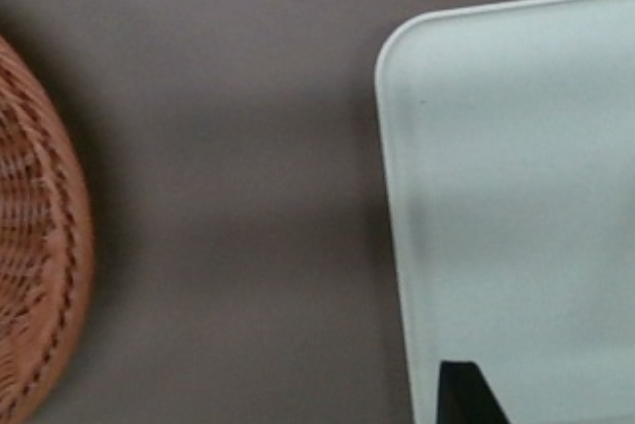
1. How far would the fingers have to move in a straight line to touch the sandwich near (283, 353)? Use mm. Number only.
No sandwich in view
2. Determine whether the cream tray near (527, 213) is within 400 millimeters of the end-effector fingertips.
Yes
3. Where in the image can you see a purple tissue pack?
Purple tissue pack not found
